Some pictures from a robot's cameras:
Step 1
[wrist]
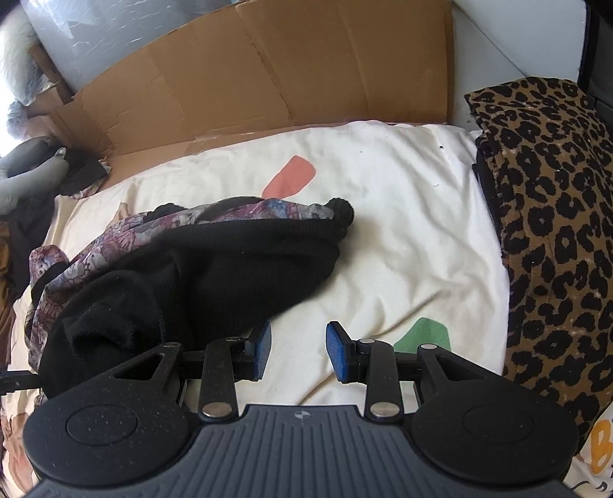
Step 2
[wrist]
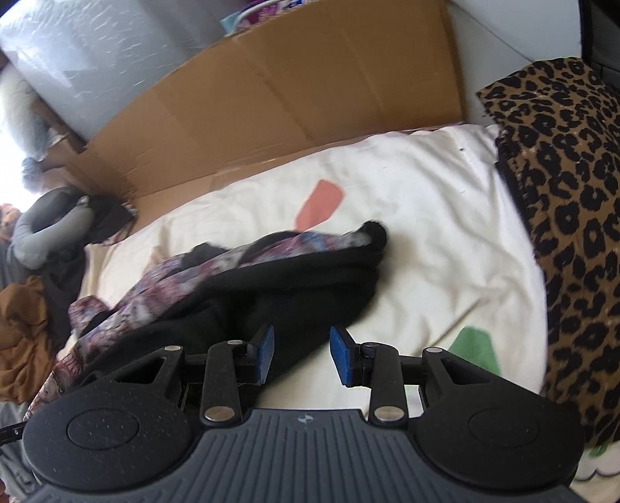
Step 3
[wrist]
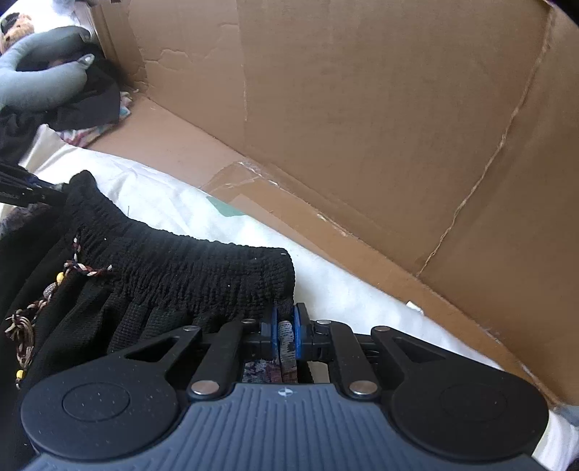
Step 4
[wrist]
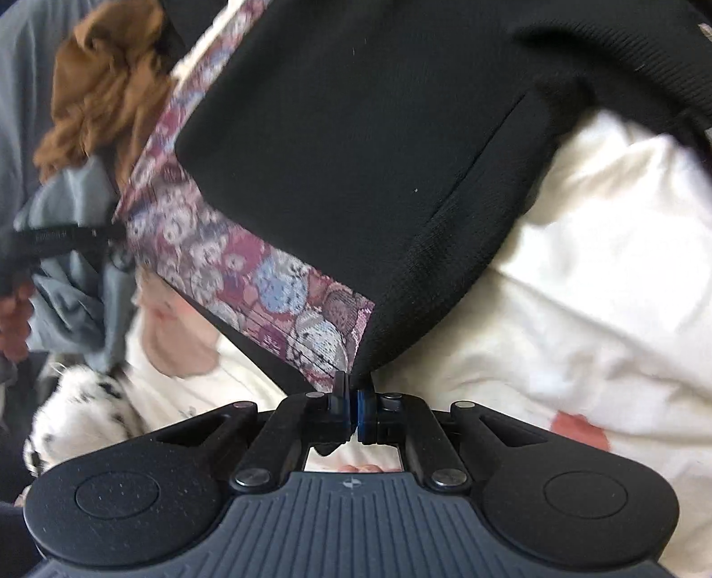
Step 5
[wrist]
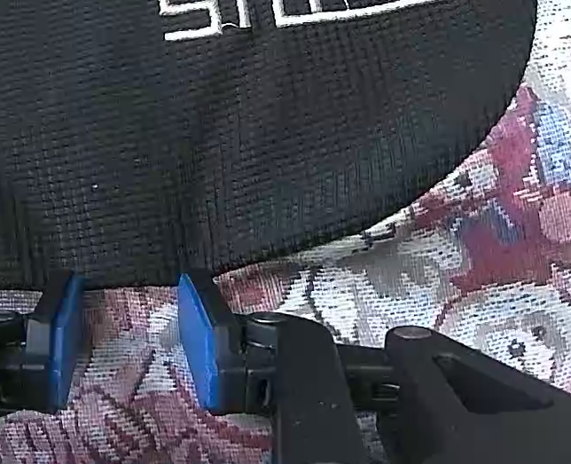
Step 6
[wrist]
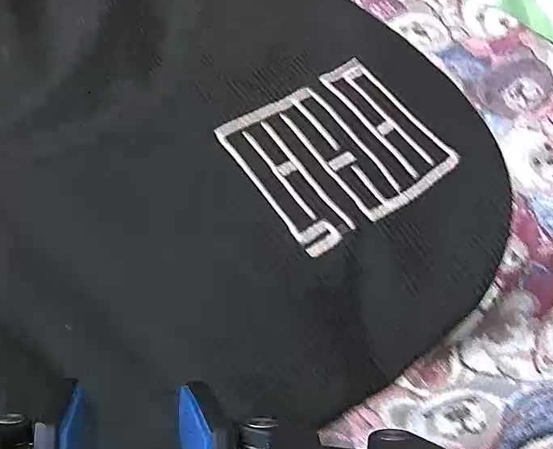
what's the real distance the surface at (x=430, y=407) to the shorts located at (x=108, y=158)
Straight-line distance, the surface at (x=430, y=407) to the shorts located at (x=108, y=158): 0.181 metres.
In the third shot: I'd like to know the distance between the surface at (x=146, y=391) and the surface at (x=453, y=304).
The actual distance between the surface at (x=146, y=391) and the surface at (x=453, y=304) is close to 0.213 metres.
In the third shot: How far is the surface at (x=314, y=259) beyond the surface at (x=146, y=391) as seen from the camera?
Seen from the camera, the surface at (x=314, y=259) lies further off than the surface at (x=146, y=391) by about 0.152 metres.
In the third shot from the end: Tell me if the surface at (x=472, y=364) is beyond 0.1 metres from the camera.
Yes.
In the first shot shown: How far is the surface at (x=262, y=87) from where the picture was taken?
The depth of the surface at (x=262, y=87) is 0.355 metres.
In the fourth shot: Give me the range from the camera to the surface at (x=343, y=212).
Seen from the camera, the surface at (x=343, y=212) lies at a depth of 0.177 metres.
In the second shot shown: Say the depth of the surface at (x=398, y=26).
The surface at (x=398, y=26) appears at a camera distance of 0.214 metres.
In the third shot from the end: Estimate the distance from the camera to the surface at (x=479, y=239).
The range from the camera to the surface at (x=479, y=239) is 0.135 metres.
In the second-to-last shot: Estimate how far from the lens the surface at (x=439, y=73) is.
The distance from the camera to the surface at (x=439, y=73) comes out to 0.161 metres.
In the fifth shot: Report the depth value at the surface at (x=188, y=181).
The surface at (x=188, y=181) has a depth from the camera of 0.159 metres.
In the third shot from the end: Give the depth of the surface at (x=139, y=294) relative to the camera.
The z-distance from the camera to the surface at (x=139, y=294) is 0.329 metres.
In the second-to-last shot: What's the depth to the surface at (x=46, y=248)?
The surface at (x=46, y=248) sits 0.154 metres from the camera.
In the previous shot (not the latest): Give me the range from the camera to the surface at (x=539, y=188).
The camera is separated from the surface at (x=539, y=188) by 0.158 metres.
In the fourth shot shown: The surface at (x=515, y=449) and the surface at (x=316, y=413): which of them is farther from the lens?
Between the surface at (x=515, y=449) and the surface at (x=316, y=413), the greater distance from the camera belongs to the surface at (x=316, y=413).
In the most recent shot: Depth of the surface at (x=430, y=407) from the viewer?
The camera sees the surface at (x=430, y=407) at a depth of 0.214 metres.
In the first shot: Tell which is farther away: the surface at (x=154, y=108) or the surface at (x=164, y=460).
Comparing the surface at (x=164, y=460) and the surface at (x=154, y=108), the more distant object is the surface at (x=154, y=108).
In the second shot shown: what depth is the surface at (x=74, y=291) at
From where the picture was taken, the surface at (x=74, y=291) is about 0.468 metres away.
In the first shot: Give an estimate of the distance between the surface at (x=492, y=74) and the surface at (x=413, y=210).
The real-world distance between the surface at (x=492, y=74) and the surface at (x=413, y=210) is approximately 0.226 metres.
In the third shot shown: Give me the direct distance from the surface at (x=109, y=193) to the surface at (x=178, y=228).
The direct distance between the surface at (x=109, y=193) and the surface at (x=178, y=228) works out to 0.105 metres.
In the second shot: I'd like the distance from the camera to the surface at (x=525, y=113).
As far as I can tell, the surface at (x=525, y=113) is 0.175 metres from the camera.
